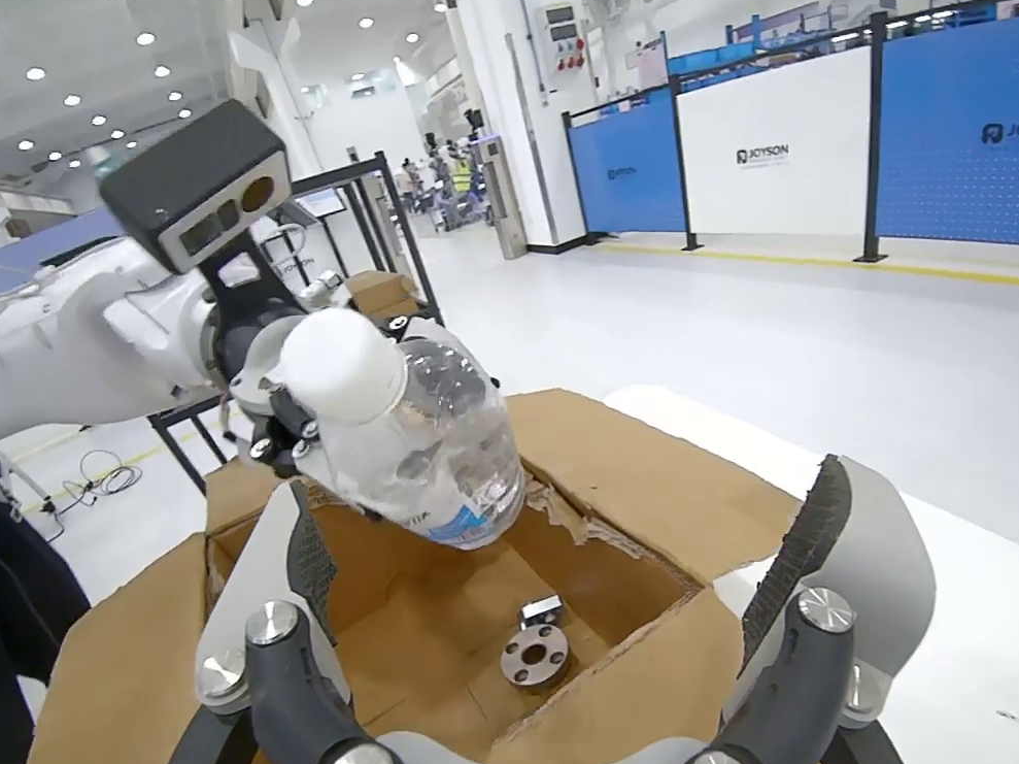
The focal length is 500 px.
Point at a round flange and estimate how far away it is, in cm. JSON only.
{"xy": [537, 661], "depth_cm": 40.2}
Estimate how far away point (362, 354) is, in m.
0.176
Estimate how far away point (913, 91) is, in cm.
203.9
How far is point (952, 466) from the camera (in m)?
1.270
